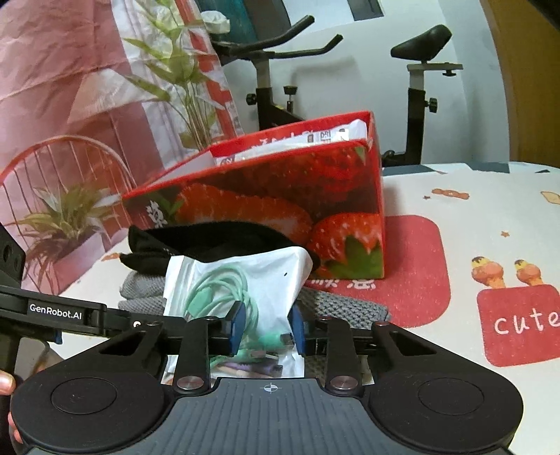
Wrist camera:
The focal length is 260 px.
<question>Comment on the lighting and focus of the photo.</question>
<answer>The scene is brightly lit and mostly in clear focus.</answer>
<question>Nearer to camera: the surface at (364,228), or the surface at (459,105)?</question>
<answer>The surface at (364,228).</answer>
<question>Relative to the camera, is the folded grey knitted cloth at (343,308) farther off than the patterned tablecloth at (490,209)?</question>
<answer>No.</answer>
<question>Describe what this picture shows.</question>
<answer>A black gripper is in front of a white plastic pack with green cords inside, with grey and black cloth and a red strawberry-print box behind it on a patterned tablecloth, and an exercise bike in the background.</answer>
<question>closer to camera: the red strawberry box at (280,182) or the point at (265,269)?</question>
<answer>The point at (265,269).</answer>
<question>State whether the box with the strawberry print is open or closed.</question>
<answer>The box is open at the top.</answer>
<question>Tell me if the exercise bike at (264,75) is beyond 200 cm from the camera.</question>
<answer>No.</answer>
